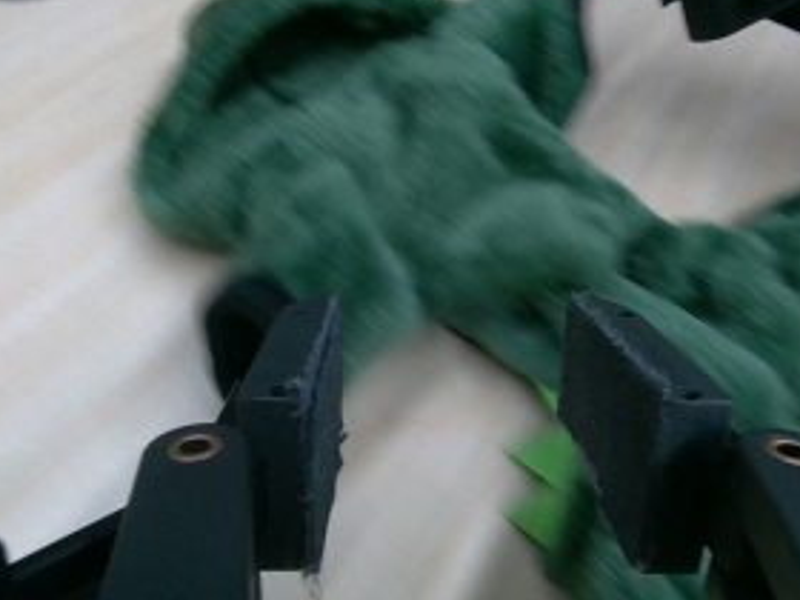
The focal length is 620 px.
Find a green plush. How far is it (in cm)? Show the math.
Position in the image: (361, 158)
Endpoints: (530, 379), (579, 5)
Apparent span = √((579 − 530)² + (379 − 5)²) = 377 px
Actual span ≈ 12.1 cm
Depth = focal length × actual span / apparent span = 620 × 12.1 / 377 = 19.9 cm
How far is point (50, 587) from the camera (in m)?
0.062
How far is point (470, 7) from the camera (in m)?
0.195
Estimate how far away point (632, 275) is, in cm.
18.7
